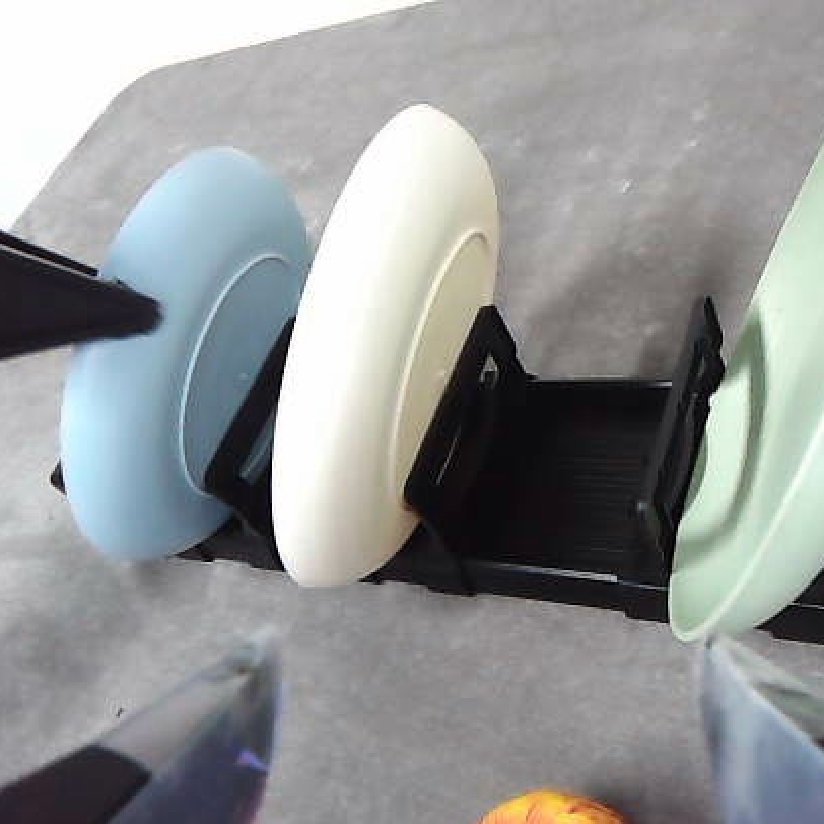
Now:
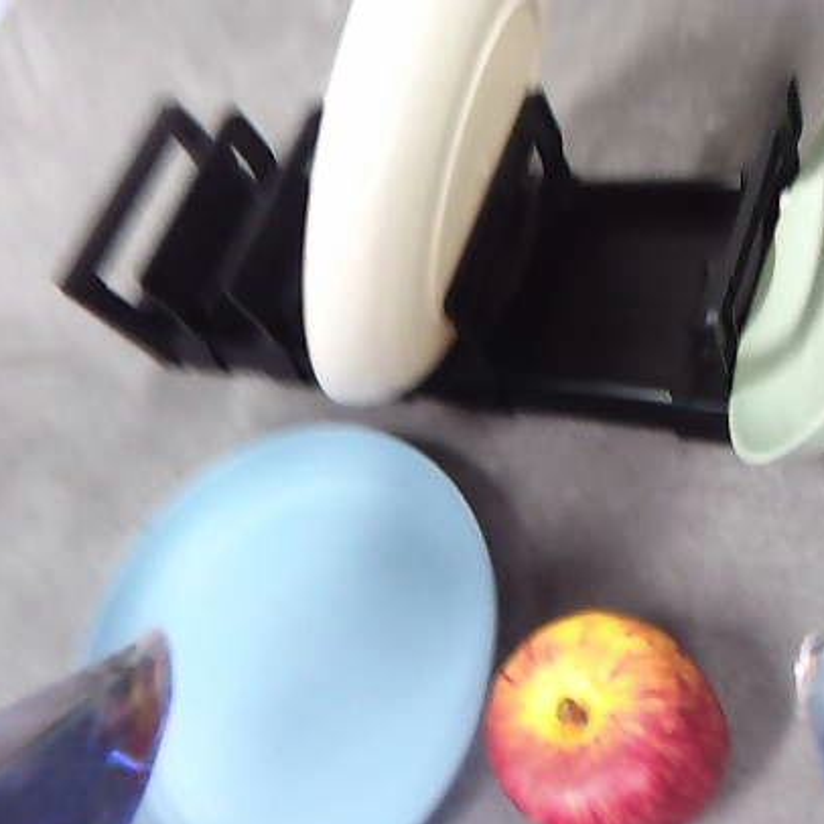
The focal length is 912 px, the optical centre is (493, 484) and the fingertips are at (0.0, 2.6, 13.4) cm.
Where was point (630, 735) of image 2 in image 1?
out of view
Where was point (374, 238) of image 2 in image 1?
[334, 441]
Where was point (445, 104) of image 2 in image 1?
[398, 327]
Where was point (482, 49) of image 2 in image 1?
[431, 281]
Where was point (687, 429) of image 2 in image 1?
[634, 606]
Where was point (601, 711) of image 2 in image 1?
out of view
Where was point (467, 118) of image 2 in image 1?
[419, 337]
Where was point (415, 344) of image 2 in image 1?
[375, 531]
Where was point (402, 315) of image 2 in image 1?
[362, 506]
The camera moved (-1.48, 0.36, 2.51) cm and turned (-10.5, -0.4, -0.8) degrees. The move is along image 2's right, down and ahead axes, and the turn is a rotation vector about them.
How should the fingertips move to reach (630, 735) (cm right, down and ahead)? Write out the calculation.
Same point in image 1: out of view, so can't triangulate
Depth by eye: about 26.5 cm
Right of the camera = (x - centre x) * depth / focal length = (630 - 493) * 26.5 / 912 = 4.0 cm
Down from the camera = (y - centre y) * depth / focal length = (735 - 484) * 26.5 / 912 = 7.3 cm
From the fingertips = (right, down, depth) - fingertips = (4.0, 7.3, 26.5) - (0.0, 2.6, 13.4) = (4.0, 4.7, 13.1) cm
Between the fingers? no
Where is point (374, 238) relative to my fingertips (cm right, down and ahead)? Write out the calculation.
Same point in image 1: (334, 441)
Lens distortion: small
Without the rotation = (334, 441) rotated by (10.5, 0.4, 0.8) degrees = (338, 268)
Parallax in x = 338 - 374 = -36 px
Pixels from centre = 338 - 493 = -155 px
Depth = (focal length * move right - pixels from centre * move ahead) / parallax = (912 * (-1.48) - (-155) * 2.51) / (-36) = (-1349.76 - (-389.05)) / (-36) = -960.71 / (-36) = 26.7 cm
Right of the camera = (x - centre x) * depth / focal length = (374 - 493) * 26.7 / 912 = -3.5 cm
Down from the camera = (y - centre y) * depth / focal length = (238 - 484) * 26.7 / 912 = -7.2 cm
From the fingertips = (right, down, depth) - fingertips = (-3.5, -7.2, 26.7) - (0.0, 2.6, 13.4) = (-3.5, -9.8, 13.3) cm
Between the fingers? no
